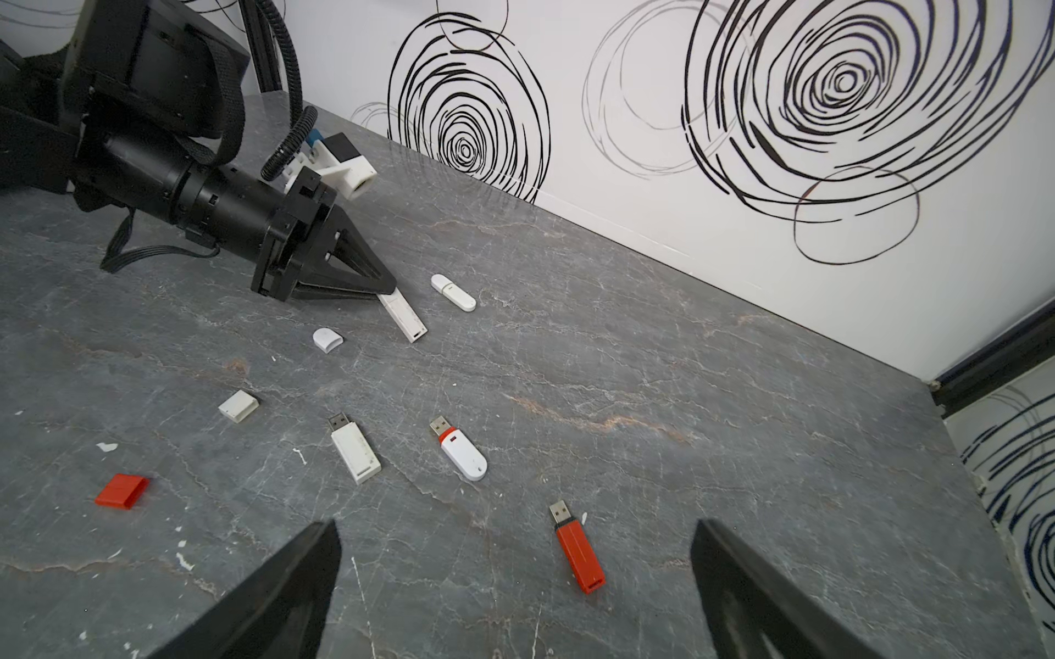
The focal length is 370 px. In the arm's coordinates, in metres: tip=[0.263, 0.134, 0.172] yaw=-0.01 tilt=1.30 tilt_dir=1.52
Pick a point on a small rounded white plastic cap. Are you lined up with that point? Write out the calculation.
Small rounded white plastic cap: at (327, 339)
Spot straight below the gripper: below the picture
Gap right in the picture ≈ -0.147 m
Gap up in the picture ≈ 0.196 m
Picture right, in the arm's axes = (cos(yaw), sin(yaw)) = (cos(-0.01), sin(-0.01)) = (1.000, -0.010)
Picture up, in the arm's axes = (-sin(yaw), cos(yaw)) = (0.010, 1.000)
Move = gap right × picture right + gap up × picture up = -0.147 × (1.000, -0.010) + 0.196 × (0.010, 1.000) = (-0.145, 0.197) m
Target = tip + move = (0.263, 0.134) + (-0.145, 0.197) = (0.118, 0.331) m
Distance to move = √((-0.145)² + 0.197²) = 0.245 m
Lined up (within 0.02 m)? 0.245 ≥ 0.02, so no
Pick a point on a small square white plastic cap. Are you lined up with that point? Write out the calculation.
Small square white plastic cap: at (239, 407)
Spot straight below the gripper: below the picture
Gap right in the picture ≈ -0.182 m
Gap up in the picture ≈ 0.123 m
Picture right, in the arm's axes = (cos(yaw), sin(yaw)) = (cos(-0.01), sin(-0.01)) = (1.000, -0.010)
Picture up, in the arm's axes = (-sin(yaw), cos(yaw)) = (0.010, 1.000)
Move = gap right × picture right + gap up × picture up = -0.182 × (1.000, -0.010) + 0.123 × (0.010, 1.000) = (-0.181, 0.125) m
Target = tip + move = (0.263, 0.134) + (-0.181, 0.125) = (0.082, 0.259) m
Distance to move = √((-0.181)² + 0.125²) = 0.220 m
Lined up (within 0.02 m)? 0.220 ≥ 0.02, so no
